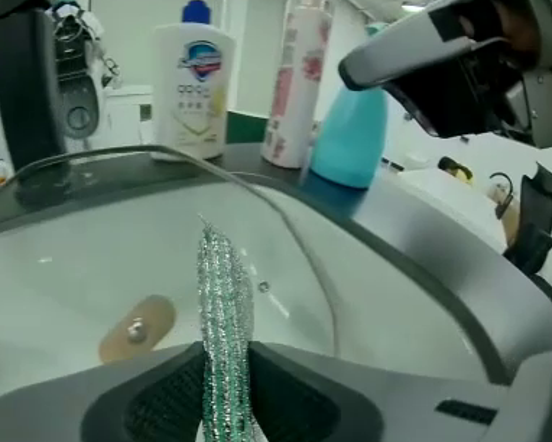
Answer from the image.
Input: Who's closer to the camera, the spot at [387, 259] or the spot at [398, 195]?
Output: spot at [387, 259]
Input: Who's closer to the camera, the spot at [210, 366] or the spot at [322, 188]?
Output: spot at [210, 366]
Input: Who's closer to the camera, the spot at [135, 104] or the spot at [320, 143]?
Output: spot at [320, 143]
